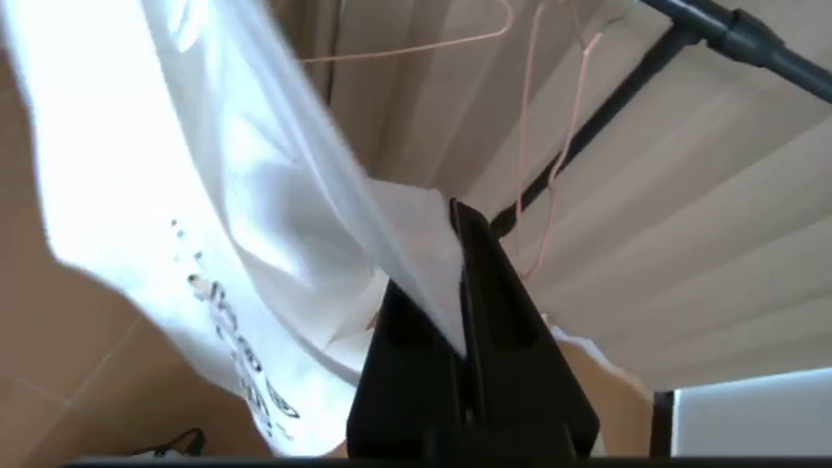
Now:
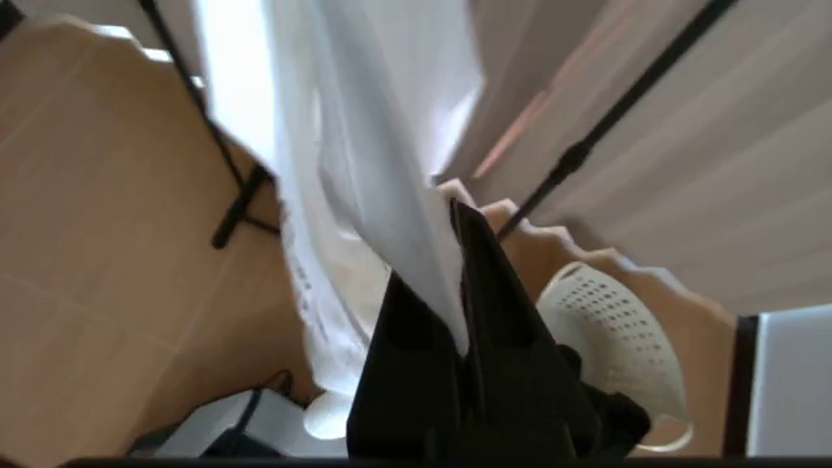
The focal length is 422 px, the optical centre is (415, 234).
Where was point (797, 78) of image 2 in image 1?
[690, 173]
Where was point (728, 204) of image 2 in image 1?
[643, 281]
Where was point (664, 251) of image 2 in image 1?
[590, 323]
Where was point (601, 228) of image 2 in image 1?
[533, 297]
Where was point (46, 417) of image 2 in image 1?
out of view
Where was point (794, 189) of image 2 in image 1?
[696, 270]
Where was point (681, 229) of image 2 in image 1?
[604, 302]
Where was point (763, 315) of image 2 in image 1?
[678, 391]
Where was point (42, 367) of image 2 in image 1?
out of view
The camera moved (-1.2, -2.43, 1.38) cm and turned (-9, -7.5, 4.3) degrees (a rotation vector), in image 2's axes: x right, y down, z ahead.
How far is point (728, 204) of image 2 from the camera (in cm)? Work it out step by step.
In image 1: (643, 281)
Lens distortion: small
Corrected for the turn = (643, 281) rotated by (9, 7.5, -4.3) degrees = (720, 195)
Shift in y = 195 - 204 = -9 px, too small to triangulate
Estimated depth ≈ 105.0 cm
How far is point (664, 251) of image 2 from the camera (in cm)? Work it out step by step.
In image 1: (590, 323)
Lens distortion: small
Corrected for the turn = (590, 323) rotated by (9, 7.5, -4.3) degrees = (659, 243)
Shift in y = 243 - 251 = -8 px, too small to triangulate
Estimated depth ≈ 137.1 cm
